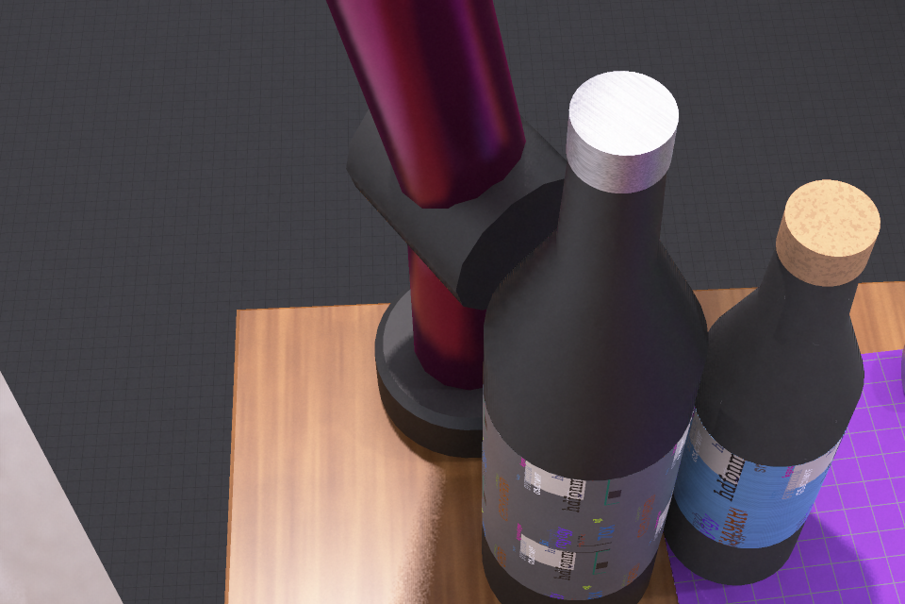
(1) camera to pixel (510, 433) distance pls
Answer in centimetres. Answer in a sentence.
Solution: Its depth is about 51.9cm.
(2) Can you tell how far the bottle at (591, 367) is from the camera in centimetres? Answer in a sentence.
Solution: It's roughly 47.5cm from the lens.
(3) Say whether pixel (255, 541) sits closer to the lens than pixel (399, 285) does.
Solution: Yep.
(4) I need the actual distance from pixel (399, 285) to the bottle at (591, 367), not the on-screen one. Answer in centimetres. Tell me briefly.
Solution: Best guess: 140.6cm.
(5) From the viewpoint of this shot, is pixel (699, 443) under 82cm away?
Solution: Yep.
